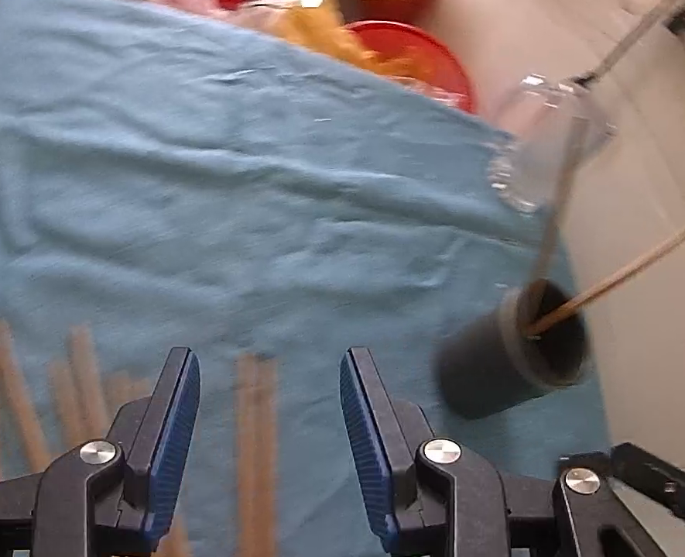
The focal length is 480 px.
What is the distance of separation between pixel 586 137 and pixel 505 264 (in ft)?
0.545

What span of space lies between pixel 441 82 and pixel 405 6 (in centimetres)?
40.3

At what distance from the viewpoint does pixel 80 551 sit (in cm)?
5.3

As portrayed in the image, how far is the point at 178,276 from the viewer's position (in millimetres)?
305

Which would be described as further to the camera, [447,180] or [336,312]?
[447,180]

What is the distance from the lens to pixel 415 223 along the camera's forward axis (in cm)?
43.9

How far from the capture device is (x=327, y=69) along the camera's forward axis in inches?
19.55

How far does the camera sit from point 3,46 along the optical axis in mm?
310

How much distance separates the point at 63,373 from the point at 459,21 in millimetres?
1134

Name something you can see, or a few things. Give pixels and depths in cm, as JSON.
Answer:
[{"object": "blue cloth", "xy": [136, 187], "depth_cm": 31.8}]

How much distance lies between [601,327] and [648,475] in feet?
1.598

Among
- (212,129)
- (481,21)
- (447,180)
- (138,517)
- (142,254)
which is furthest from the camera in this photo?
(481,21)

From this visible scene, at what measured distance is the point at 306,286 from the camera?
13.84 inches

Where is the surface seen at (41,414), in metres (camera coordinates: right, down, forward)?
(-0.165, 0.081, 0.222)

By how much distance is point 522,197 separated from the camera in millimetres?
542

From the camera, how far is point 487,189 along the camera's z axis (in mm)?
536

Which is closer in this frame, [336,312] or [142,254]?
[142,254]

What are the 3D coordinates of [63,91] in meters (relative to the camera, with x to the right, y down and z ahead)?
(-0.228, -0.154, 0.322)
